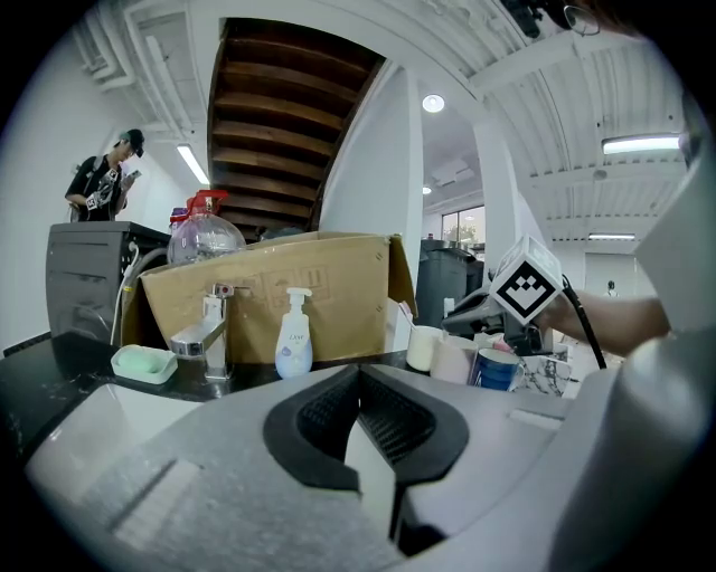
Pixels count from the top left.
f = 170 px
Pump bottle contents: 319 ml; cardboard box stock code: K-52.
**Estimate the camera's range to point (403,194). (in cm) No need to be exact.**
76 cm.

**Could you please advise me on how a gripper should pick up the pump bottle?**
Grip it gently around the middle of its body and keep it upright, avoiding any pressure on the pump head.

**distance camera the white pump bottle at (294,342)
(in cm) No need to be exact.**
27 cm.

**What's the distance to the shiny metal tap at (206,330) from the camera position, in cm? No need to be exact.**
17 cm.

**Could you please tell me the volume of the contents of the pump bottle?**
The pump bottle contains 319 ml.

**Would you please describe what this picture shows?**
A wrist or hand-held camera looks past dark gripper jaws at a sink area with a tap, a pump bottle, a soap dish, several cups and a cardboard box, with a wooden staircase and a person in a cap in the background.

